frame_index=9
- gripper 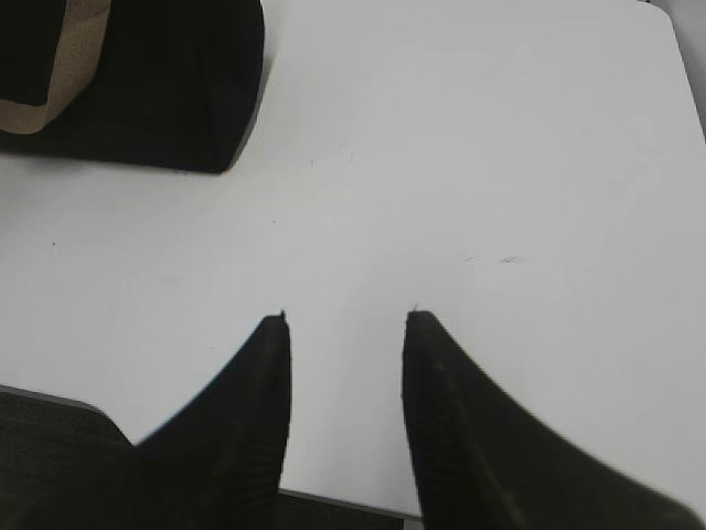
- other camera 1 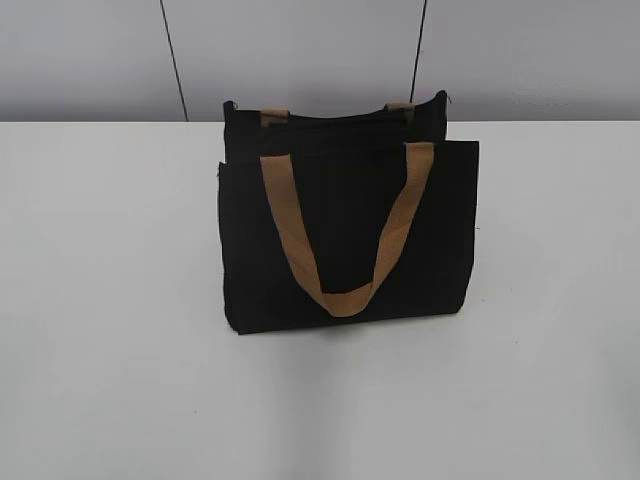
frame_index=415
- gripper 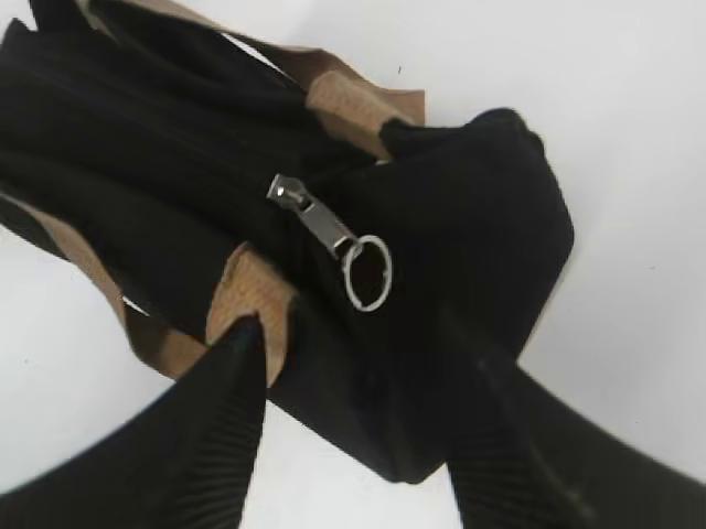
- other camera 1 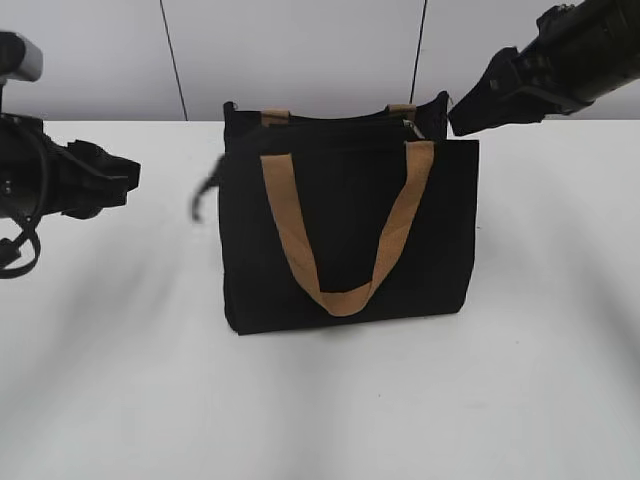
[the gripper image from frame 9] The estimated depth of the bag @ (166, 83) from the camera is 35.8 centimeters.
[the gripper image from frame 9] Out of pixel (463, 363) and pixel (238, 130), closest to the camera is pixel (463, 363).
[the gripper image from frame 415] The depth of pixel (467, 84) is 33.8 centimeters.
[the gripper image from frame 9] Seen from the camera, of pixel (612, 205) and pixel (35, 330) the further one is pixel (612, 205).
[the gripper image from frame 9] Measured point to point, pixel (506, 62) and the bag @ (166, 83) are 31.8 centimeters apart.
